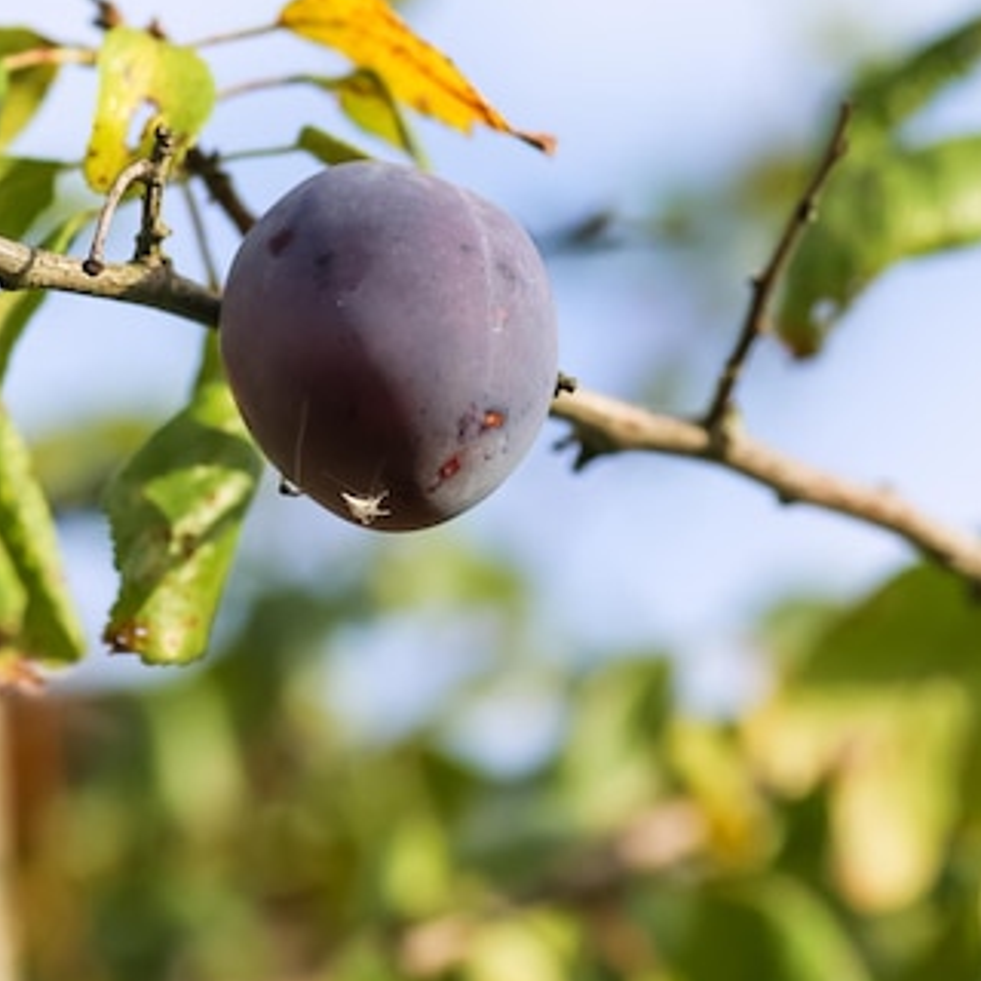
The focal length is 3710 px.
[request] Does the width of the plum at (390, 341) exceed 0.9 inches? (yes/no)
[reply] Yes.
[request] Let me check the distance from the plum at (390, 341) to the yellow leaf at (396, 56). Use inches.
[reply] 2.5
